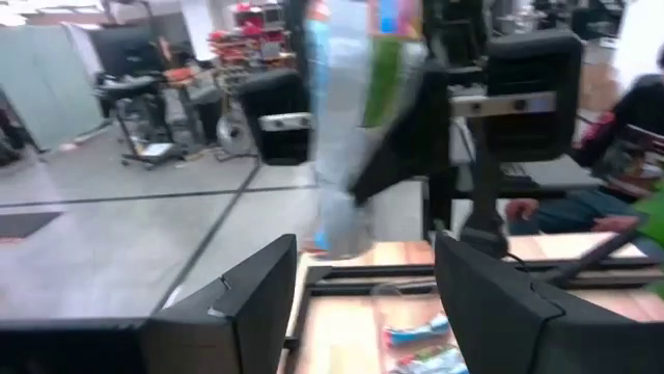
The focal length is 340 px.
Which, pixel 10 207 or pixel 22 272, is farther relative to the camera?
pixel 10 207

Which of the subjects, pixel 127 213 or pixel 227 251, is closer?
pixel 227 251

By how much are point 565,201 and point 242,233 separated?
6.808 ft

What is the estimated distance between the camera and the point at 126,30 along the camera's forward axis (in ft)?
11.263

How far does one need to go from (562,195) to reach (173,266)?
7.546 ft

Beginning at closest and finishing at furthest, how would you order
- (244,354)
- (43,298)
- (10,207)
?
(244,354), (43,298), (10,207)

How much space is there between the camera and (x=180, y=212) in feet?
9.755

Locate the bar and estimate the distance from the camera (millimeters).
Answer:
(348, 124), 113 millimeters

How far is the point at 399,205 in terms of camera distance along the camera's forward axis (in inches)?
103.65

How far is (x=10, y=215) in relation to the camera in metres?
3.323

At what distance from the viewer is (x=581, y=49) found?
140 mm

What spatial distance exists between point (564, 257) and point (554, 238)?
0.217 ft

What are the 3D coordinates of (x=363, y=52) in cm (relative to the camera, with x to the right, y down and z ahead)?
(0.9, -4.1, 10.0)

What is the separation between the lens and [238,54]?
15.630ft

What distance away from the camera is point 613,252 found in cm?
61.1

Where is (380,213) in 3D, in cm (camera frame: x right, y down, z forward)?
(34.5, 17.7, 256.3)

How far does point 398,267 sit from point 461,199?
0.321 meters

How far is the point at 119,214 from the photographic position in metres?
3.072
